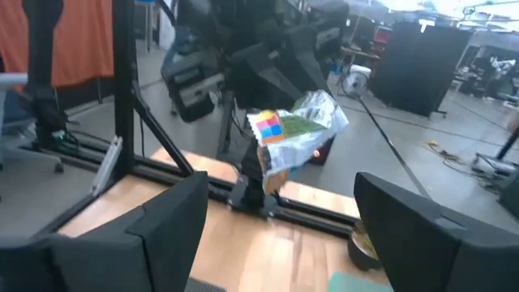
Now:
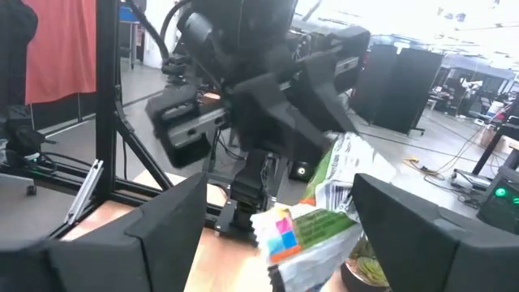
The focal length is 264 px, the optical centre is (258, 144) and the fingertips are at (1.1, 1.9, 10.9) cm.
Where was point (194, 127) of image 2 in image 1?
[200, 89]
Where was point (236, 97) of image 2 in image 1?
[233, 63]
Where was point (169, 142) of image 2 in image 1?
[180, 101]
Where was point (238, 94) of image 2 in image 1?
[235, 61]
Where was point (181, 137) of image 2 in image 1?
[190, 97]
